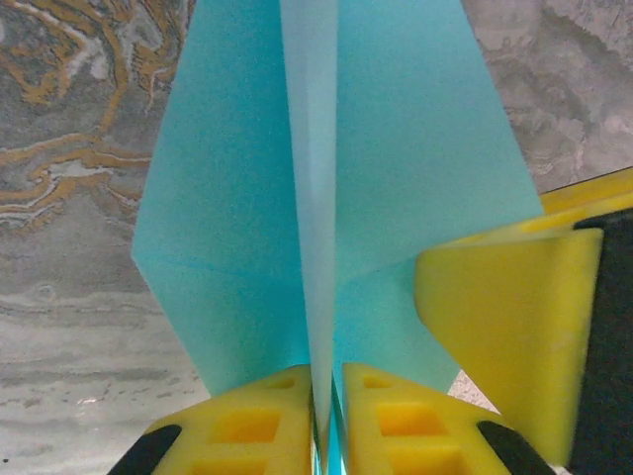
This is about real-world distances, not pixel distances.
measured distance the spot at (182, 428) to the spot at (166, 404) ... 4 centimeters
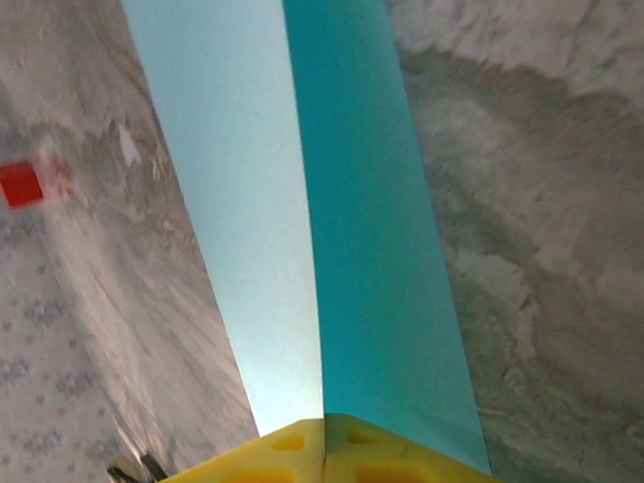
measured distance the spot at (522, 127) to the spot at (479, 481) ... 5 centimeters
